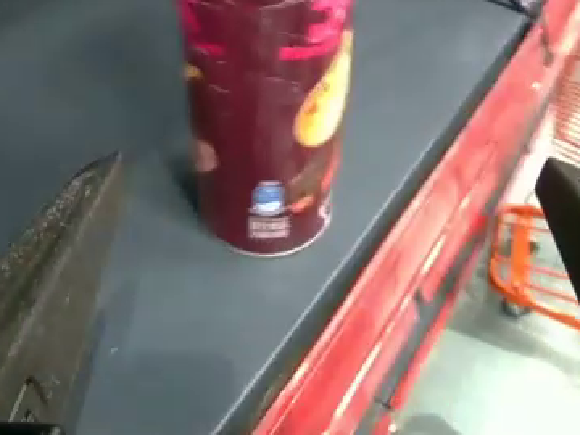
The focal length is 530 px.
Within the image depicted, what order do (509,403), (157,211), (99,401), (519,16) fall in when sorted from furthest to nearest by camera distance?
(509,403), (519,16), (157,211), (99,401)

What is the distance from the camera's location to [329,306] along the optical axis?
22.8 cm

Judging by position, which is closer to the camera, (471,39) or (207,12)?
(207,12)

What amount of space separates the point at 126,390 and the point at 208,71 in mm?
120

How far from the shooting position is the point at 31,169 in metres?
0.262

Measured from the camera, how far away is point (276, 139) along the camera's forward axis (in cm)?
18.5

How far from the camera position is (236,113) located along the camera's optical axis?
0.582 feet

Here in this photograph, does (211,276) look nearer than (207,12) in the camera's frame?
No

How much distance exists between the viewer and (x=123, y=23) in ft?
1.129

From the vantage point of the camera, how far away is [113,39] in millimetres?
333

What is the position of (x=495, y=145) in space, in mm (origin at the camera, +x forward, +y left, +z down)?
(352, -138, -48)

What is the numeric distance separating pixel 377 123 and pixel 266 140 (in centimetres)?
13.7

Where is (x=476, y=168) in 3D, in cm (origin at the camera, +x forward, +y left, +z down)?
(32.9, -11.7, -3.1)

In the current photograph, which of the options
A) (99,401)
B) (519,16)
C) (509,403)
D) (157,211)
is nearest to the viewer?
(99,401)

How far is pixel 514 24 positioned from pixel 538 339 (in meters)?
1.066

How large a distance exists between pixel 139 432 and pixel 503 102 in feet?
0.980

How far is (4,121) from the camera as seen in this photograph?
0.283m

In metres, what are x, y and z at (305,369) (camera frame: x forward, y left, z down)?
(0.211, -0.006, 0.060)

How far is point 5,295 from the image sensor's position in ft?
0.271

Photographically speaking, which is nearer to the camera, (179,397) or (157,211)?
(179,397)

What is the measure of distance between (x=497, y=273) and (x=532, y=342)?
0.605 ft

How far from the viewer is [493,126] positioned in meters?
0.344

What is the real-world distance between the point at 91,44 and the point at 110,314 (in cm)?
19.5
